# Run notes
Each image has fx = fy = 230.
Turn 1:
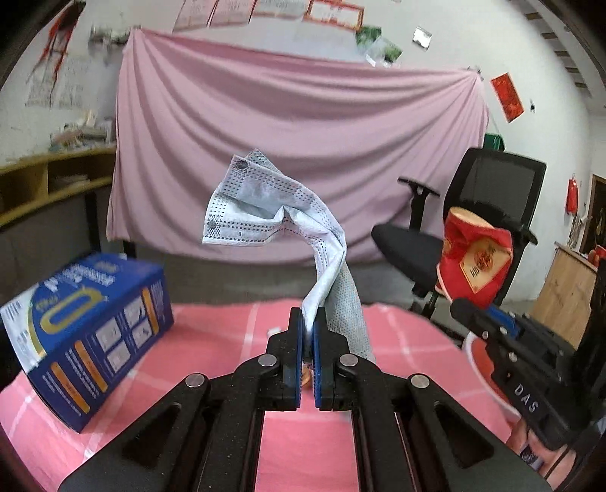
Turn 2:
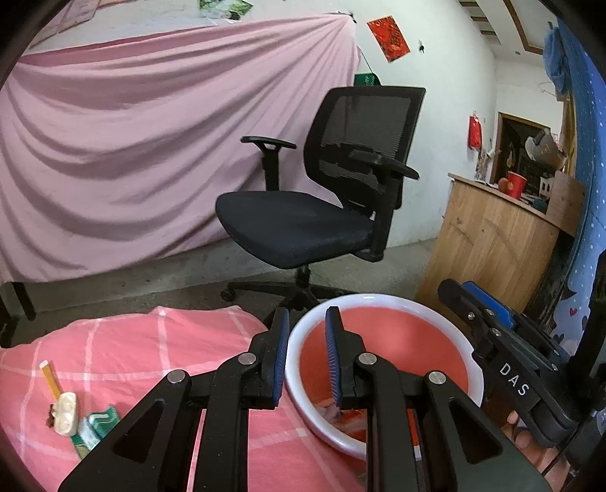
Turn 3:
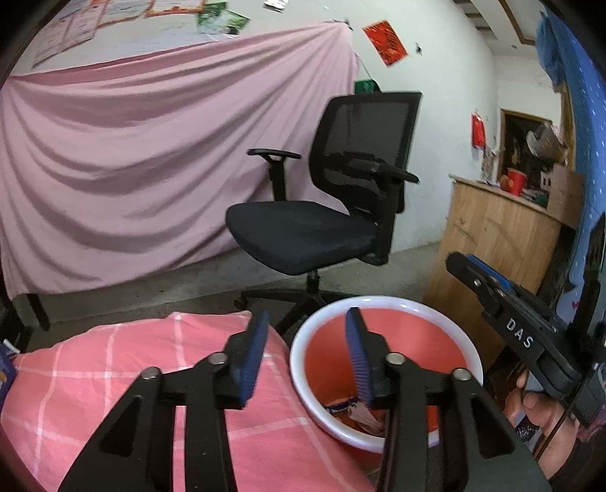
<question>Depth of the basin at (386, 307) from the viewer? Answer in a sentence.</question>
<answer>The scene depth at the basin at (386, 307) is 38.8 cm.</answer>
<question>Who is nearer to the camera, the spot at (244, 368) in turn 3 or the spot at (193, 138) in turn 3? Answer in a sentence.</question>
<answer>Of the spot at (244, 368) in turn 3 and the spot at (193, 138) in turn 3, the lower depth value goes to the spot at (244, 368) in turn 3.</answer>
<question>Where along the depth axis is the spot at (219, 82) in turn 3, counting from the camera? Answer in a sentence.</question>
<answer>As far as I can tell, the spot at (219, 82) in turn 3 is 70.6 cm from the camera.</answer>
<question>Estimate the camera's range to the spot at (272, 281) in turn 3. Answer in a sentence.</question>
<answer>The z-distance from the camera to the spot at (272, 281) in turn 3 is 127.5 cm.</answer>
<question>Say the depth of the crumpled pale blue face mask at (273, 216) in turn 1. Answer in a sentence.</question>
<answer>The scene depth at the crumpled pale blue face mask at (273, 216) in turn 1 is 14.0 cm.</answer>
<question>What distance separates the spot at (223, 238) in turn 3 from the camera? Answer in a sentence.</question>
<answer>The distance from the camera to the spot at (223, 238) in turn 3 comes out to 96.8 cm.</answer>
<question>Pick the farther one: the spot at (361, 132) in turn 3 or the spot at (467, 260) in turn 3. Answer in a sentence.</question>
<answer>Out of the spot at (361, 132) in turn 3 and the spot at (467, 260) in turn 3, the one further from the camera is the spot at (361, 132) in turn 3.</answer>
